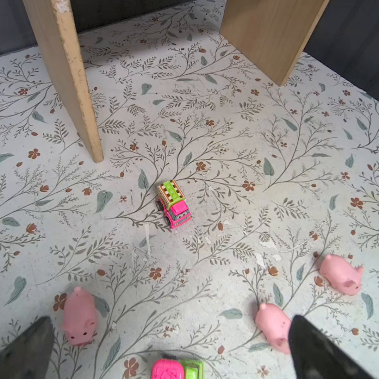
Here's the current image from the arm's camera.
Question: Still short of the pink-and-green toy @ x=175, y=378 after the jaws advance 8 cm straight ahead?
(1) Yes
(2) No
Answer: 2

